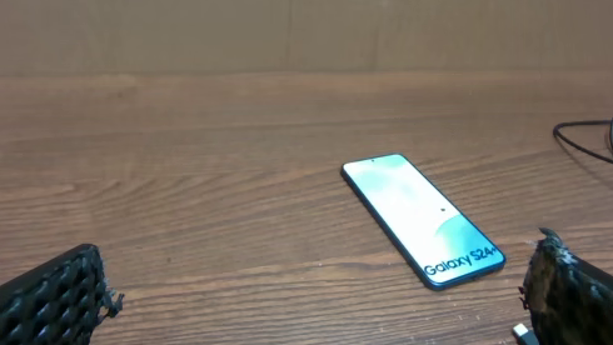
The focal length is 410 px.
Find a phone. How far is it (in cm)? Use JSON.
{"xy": [450, 254], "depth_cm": 32.2}
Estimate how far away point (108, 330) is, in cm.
25.1
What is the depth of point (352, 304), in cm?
28.4
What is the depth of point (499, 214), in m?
0.380
